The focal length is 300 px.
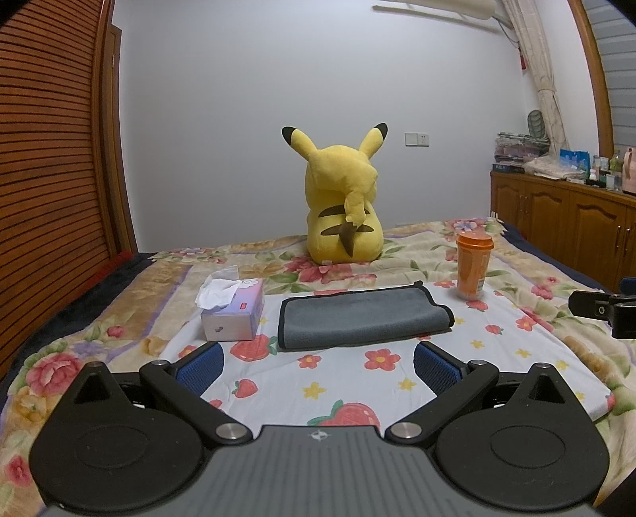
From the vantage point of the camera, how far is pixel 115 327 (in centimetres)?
52.9

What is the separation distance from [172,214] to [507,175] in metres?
2.280

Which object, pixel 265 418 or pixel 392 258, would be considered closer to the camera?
pixel 265 418

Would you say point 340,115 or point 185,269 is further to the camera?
point 340,115

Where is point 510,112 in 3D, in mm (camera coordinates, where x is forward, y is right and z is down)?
(1642, 1430, -1223)

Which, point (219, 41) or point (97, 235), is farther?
point (219, 41)

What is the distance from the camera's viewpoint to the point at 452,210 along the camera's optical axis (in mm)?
1932

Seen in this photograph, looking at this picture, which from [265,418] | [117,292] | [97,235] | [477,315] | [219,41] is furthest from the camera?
[219,41]

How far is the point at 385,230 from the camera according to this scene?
3.799 ft

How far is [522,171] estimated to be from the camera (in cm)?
149.9

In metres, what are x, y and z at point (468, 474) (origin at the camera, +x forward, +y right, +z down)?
(0.042, 0.029, 0.039)

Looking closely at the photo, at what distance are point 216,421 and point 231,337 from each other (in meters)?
0.457

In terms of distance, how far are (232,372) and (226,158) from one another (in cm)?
161.5

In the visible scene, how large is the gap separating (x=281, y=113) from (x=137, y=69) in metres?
1.138

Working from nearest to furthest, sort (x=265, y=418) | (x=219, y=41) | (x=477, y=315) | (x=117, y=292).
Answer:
(x=265, y=418) → (x=477, y=315) → (x=117, y=292) → (x=219, y=41)

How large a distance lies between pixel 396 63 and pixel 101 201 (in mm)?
1847

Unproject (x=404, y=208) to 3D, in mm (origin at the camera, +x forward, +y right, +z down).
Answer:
(1912, 559, -444)

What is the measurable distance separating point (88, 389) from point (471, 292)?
25.20 inches

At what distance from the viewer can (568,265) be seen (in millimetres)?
1190

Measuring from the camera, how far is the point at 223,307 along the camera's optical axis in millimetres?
492

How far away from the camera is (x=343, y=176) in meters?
0.787

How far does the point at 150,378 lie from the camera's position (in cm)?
7.7

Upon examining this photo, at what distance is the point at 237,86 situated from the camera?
60.00 inches
